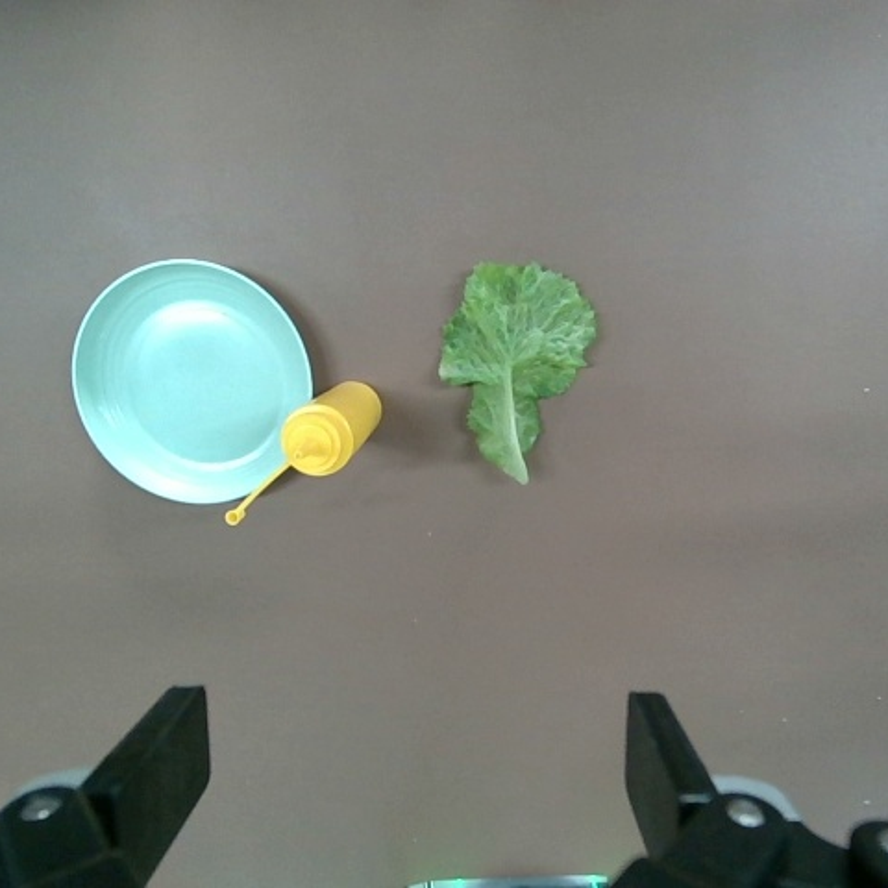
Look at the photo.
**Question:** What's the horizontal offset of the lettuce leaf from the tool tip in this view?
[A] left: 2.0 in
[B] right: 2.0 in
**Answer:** [B] right: 2.0 in

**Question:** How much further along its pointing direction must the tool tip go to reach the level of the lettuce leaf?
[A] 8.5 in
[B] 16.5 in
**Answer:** [B] 16.5 in

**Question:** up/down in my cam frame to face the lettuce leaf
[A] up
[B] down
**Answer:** [A] up

